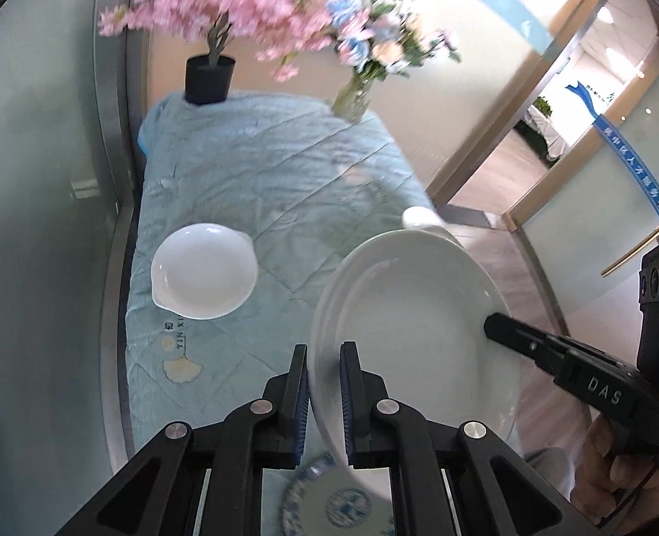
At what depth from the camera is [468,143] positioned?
1.123 metres

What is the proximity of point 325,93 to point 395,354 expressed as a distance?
34.09 inches

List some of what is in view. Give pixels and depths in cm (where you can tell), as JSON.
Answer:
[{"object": "black flower pot", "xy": [208, 80], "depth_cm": 51.9}, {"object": "large white oval plate", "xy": [411, 317], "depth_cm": 15.2}, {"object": "white handled bowl", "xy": [204, 276], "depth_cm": 36.3}, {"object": "blue-patterned plate", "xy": [338, 511], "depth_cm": 25.5}, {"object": "glass vase", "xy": [351, 98]}]

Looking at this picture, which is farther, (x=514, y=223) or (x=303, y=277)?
(x=514, y=223)

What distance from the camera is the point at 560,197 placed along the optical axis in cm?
146.1

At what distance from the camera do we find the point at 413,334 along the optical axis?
150mm

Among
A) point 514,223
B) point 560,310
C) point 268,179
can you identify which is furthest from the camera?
point 514,223

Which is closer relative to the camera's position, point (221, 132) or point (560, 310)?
point (221, 132)

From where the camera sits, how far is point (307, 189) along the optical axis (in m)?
0.514

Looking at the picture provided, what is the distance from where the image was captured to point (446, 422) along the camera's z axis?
0.474 feet

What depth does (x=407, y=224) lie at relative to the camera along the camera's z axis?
49.5cm

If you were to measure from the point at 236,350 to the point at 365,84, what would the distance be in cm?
70.5

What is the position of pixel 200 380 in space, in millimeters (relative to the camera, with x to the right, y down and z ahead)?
(-155, 134, 295)

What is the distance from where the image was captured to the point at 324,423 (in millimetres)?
104

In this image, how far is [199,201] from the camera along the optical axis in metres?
0.421

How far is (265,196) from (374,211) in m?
0.215

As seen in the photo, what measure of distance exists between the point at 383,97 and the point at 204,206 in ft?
2.528

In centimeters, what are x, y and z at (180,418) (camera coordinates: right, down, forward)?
(-17.4, 17.4, 26.2)
